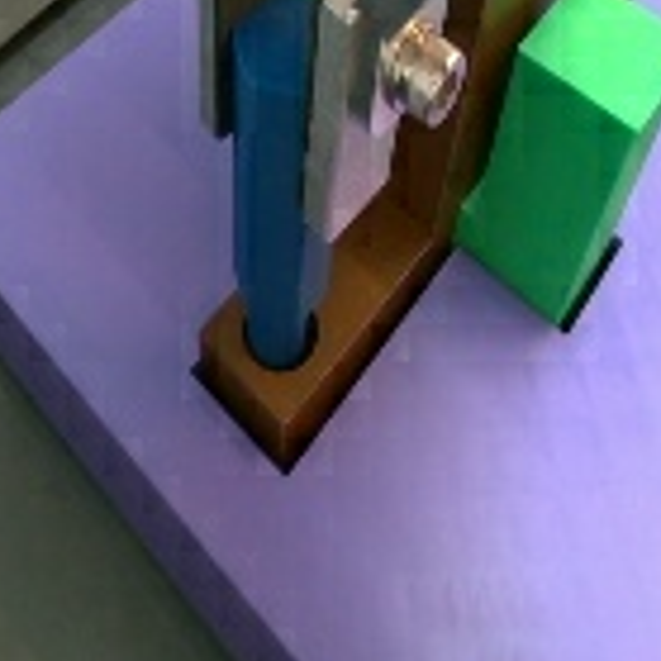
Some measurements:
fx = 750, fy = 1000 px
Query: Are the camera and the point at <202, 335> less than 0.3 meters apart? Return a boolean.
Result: True
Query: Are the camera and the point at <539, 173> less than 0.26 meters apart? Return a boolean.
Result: True
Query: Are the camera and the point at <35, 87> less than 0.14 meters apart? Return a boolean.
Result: False
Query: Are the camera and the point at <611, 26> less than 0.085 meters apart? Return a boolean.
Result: False
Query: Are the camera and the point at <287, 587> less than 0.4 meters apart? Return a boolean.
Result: True
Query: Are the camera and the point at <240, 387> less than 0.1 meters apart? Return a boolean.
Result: False
